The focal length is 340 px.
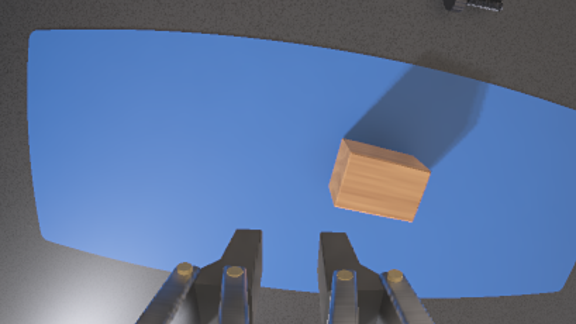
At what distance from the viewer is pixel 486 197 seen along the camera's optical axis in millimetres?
262

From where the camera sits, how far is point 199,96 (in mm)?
241

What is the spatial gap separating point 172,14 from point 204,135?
95 mm

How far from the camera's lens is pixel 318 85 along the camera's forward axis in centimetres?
23.8

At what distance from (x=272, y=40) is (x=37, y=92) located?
8.36 inches

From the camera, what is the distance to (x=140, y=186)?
0.263m

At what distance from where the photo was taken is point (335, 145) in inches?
9.86

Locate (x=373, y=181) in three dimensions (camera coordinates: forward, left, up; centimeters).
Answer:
(21.6, -5.6, -1.2)

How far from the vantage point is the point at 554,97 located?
9.23 inches

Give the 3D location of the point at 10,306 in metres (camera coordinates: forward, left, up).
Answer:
(0.321, 0.373, -0.194)

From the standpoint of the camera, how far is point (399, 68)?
23.3 cm

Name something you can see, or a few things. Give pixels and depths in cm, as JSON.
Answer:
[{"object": "block", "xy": [378, 181], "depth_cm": 21.5}]

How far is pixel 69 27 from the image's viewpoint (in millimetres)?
225
